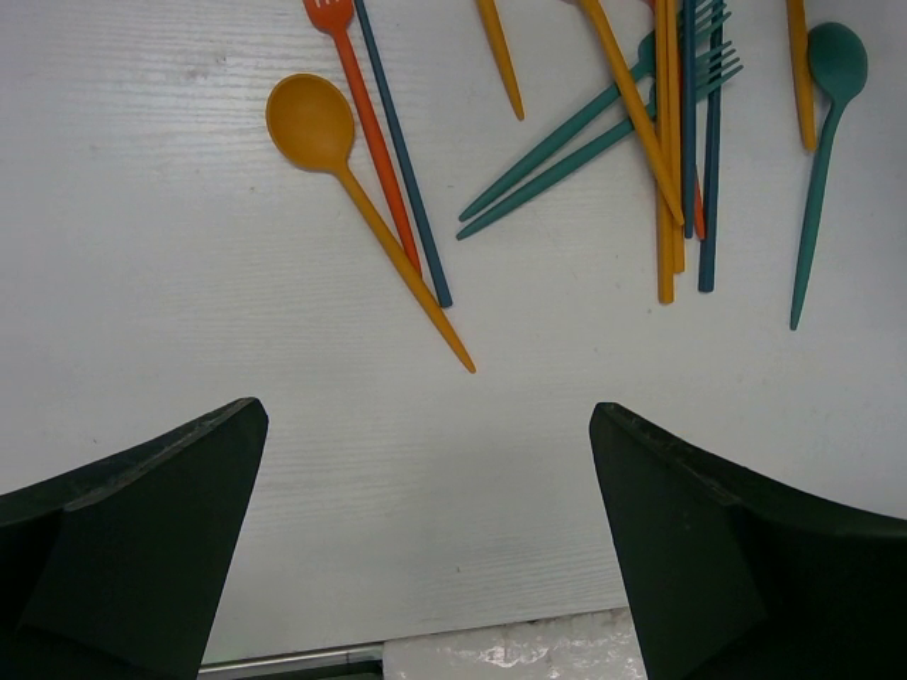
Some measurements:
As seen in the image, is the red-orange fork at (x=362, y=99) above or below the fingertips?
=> Above.
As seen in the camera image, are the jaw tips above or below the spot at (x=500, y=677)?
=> Above.
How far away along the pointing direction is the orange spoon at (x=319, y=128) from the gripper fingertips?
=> 0.174 meters.
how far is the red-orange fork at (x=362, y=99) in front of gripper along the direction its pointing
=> 0.189 meters.
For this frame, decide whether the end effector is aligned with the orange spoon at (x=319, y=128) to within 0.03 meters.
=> Nope.
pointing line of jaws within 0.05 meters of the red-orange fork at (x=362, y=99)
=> Yep.
